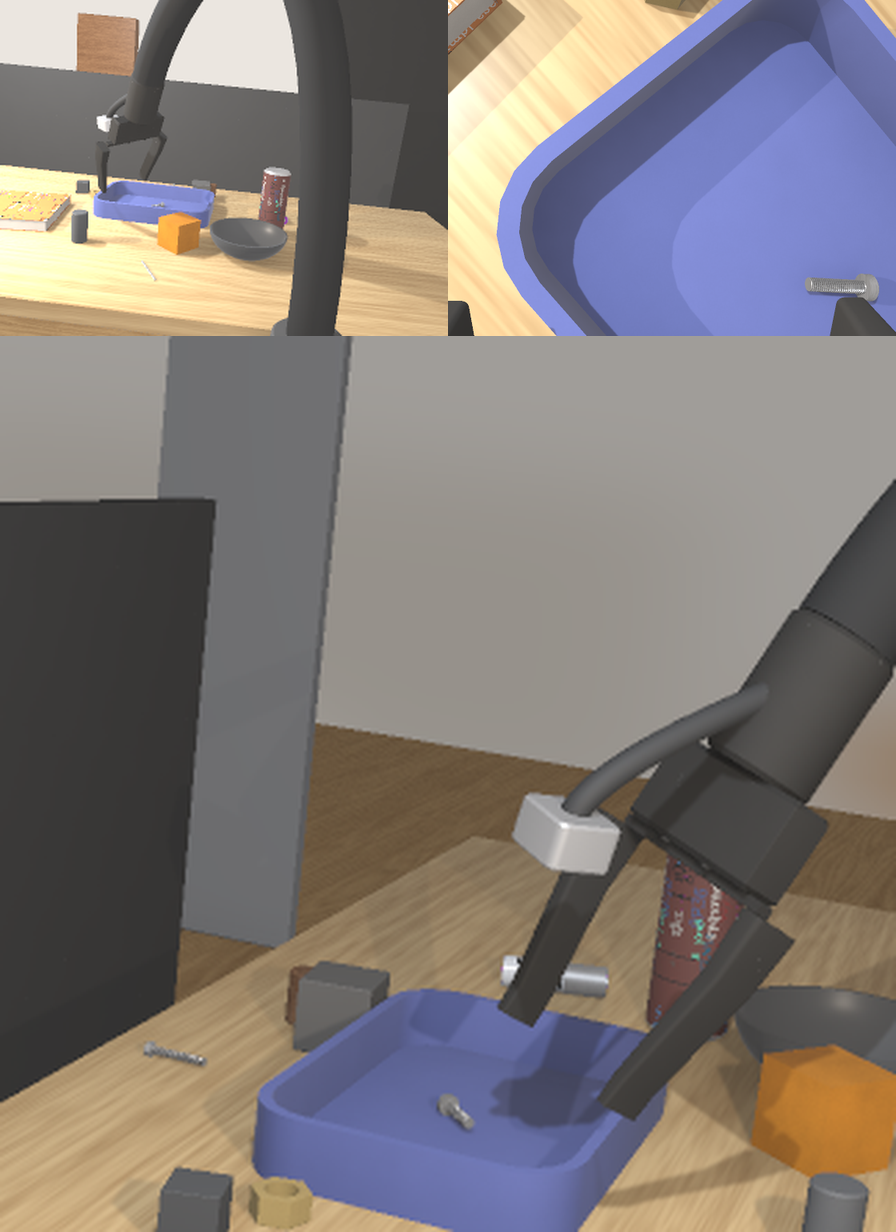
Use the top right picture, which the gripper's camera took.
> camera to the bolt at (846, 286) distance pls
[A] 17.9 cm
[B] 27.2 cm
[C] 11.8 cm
A
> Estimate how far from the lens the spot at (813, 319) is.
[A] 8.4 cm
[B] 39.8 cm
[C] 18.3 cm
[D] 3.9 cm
C
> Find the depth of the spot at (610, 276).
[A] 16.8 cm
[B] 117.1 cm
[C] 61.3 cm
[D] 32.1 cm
A
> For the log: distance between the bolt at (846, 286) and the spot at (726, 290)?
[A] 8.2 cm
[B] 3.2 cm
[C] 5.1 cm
C
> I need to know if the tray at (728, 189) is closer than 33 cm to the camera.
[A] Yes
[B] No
A
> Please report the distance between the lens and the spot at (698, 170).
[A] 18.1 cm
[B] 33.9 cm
A
